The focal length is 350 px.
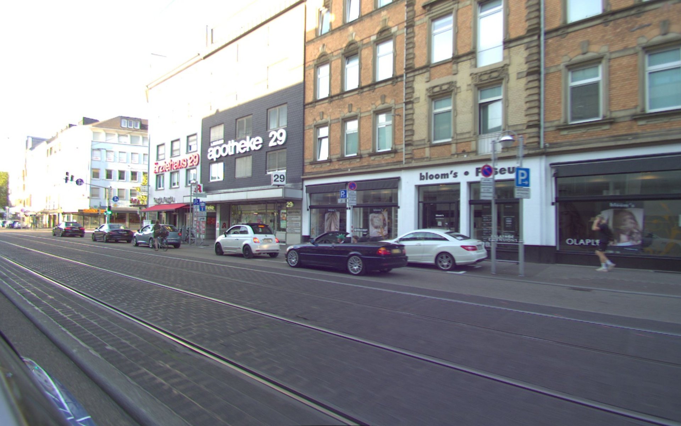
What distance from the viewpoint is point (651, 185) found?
15.0 m

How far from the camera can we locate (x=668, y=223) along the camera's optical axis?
14.6 meters

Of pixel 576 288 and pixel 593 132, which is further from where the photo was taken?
pixel 593 132

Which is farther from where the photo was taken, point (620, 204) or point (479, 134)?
point (479, 134)

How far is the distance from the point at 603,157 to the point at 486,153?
4069 millimetres

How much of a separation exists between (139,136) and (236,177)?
43.4 metres

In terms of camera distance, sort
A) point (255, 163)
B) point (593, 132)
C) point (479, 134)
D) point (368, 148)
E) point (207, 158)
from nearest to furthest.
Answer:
point (593, 132) < point (479, 134) < point (368, 148) < point (255, 163) < point (207, 158)

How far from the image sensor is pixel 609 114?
12.7 m

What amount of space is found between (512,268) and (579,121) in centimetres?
593

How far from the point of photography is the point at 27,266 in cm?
1129

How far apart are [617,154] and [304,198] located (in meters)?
15.8

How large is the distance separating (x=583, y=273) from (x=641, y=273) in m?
1.73

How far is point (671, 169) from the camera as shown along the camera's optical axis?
12075 millimetres

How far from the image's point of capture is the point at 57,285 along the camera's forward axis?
7.99 meters

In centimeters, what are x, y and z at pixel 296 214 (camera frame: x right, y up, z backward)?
(-254, -20, -2316)

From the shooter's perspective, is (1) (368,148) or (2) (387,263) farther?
(1) (368,148)

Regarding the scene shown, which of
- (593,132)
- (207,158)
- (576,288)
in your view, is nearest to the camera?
(576,288)

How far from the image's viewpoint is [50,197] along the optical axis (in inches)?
2759

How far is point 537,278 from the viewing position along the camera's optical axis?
414 inches

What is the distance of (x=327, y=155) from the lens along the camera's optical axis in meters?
22.1

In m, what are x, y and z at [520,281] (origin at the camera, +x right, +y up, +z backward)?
(5.35, -1.95, -10.23)

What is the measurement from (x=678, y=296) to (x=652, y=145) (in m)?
6.15

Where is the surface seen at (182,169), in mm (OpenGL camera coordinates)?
(-14594, 3930, -33887)
